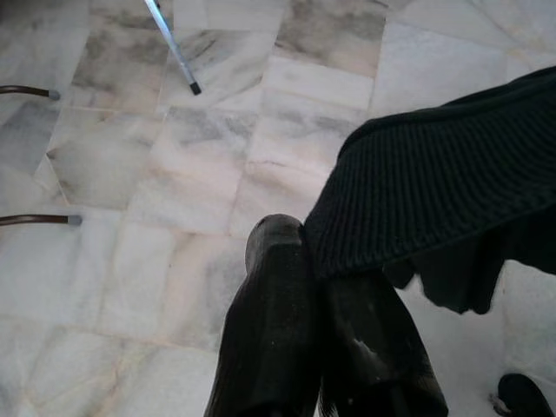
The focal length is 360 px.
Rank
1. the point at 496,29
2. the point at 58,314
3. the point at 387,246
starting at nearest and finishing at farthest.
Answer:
the point at 387,246 → the point at 58,314 → the point at 496,29

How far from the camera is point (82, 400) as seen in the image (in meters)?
0.699

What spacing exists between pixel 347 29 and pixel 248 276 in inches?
43.18

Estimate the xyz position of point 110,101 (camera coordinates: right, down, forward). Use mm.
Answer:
(-498, -306, 1012)

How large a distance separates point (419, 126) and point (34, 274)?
0.983 m

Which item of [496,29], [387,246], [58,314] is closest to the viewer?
[387,246]

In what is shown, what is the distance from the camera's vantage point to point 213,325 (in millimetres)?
724

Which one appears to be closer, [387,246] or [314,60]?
[387,246]

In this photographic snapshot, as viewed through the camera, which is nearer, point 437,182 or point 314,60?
point 437,182

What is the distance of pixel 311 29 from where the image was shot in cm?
103.2

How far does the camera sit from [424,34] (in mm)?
968

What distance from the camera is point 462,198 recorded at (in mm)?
66

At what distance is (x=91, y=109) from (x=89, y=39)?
31.5cm

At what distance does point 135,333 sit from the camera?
739mm

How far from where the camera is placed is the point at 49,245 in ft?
2.779

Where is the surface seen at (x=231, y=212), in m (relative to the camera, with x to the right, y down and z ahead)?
(-0.118, 0.014, 0.822)

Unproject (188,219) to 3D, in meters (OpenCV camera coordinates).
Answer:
(-0.222, 0.030, 0.829)

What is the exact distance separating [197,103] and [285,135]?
27.6 centimetres

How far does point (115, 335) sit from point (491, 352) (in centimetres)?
74.4

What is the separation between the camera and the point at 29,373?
2.414ft

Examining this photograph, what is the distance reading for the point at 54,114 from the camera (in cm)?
101.9

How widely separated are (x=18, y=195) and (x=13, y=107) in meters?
0.330
